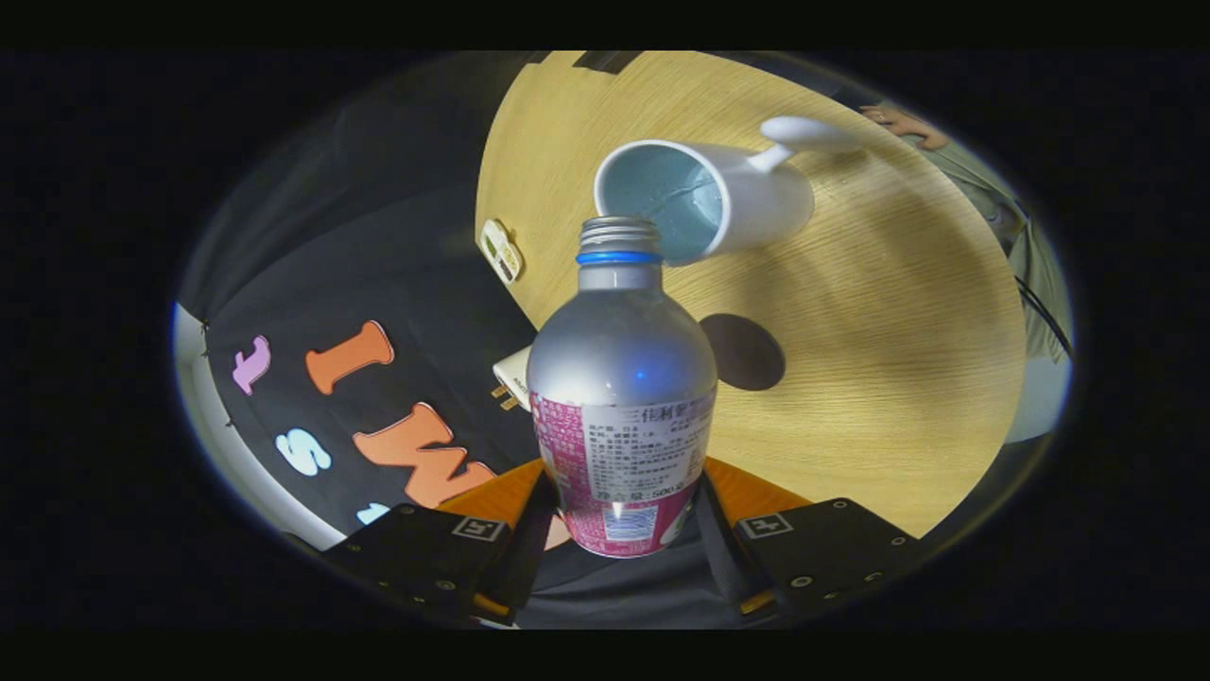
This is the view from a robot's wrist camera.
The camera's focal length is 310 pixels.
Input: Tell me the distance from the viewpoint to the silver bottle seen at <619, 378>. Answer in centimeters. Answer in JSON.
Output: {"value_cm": 8.1}
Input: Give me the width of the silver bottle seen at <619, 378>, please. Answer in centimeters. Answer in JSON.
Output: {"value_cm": 6.0}
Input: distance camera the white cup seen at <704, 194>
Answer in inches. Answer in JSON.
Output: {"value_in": 5.9}
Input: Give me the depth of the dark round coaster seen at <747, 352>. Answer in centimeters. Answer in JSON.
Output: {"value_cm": 23.6}
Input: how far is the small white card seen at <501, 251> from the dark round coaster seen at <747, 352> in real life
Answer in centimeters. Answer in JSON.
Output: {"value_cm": 41.7}
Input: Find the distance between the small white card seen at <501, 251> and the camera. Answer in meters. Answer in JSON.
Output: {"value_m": 0.463}
